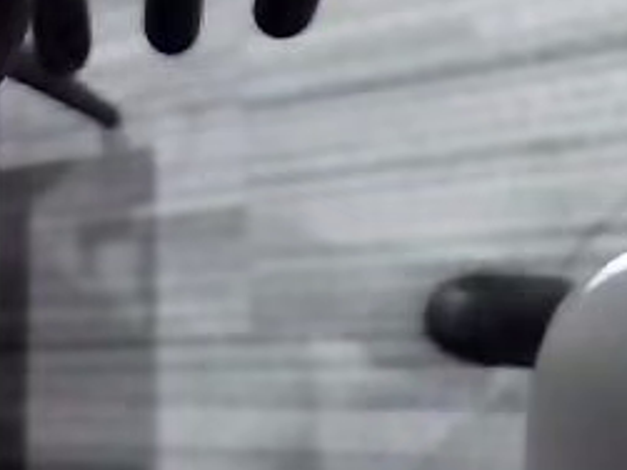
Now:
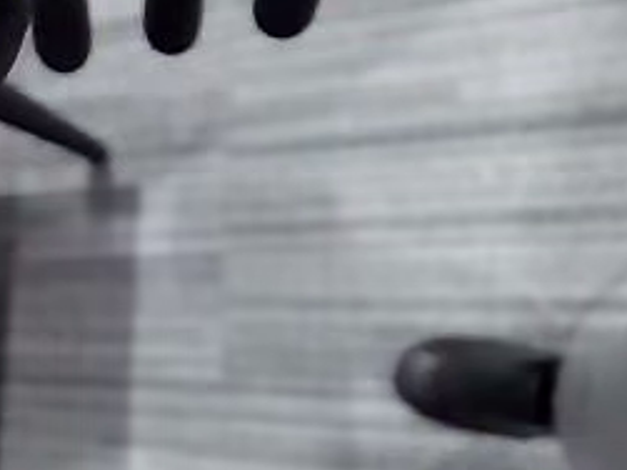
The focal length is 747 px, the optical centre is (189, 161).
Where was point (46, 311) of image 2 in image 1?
[65, 278]
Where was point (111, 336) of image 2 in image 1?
[133, 298]
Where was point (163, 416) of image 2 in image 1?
[190, 373]
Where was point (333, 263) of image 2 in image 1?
[354, 207]
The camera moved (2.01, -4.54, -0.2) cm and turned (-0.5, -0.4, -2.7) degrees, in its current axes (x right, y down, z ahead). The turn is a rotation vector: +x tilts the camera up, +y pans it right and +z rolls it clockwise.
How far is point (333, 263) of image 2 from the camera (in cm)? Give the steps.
Same point in image 1: (354, 207)
Lens distortion: small
With the camera's turn undone = (354, 207) rotated by (0.5, 0.4, 2.7) degrees = (357, 208)
Disparity in y = 208 - 263 = -55 px
Pixels from centre = 208 - 161 = 47 px
Depth = (focal length × move down - pixels from centre × move ahead) / disparity = (747 × (-4.54) - 47 × (-0.2)) / (-55) = (-3391.38 - (-9.4)) / (-55) = -3381.98 / (-55) = 61.5 cm
